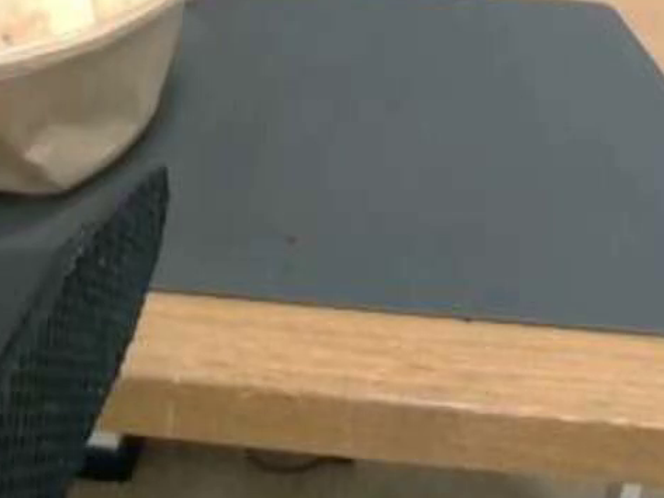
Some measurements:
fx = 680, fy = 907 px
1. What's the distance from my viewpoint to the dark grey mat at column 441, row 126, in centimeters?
Approx. 37.4 centimeters
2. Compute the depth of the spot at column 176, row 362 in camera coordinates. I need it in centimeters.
Approx. 23.8 centimeters
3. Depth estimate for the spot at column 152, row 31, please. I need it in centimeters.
Approx. 29.5 centimeters
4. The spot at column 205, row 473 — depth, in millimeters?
Approx. 1197 millimeters
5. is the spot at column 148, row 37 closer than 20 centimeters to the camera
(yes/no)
No
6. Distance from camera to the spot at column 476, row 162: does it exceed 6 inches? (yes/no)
Yes
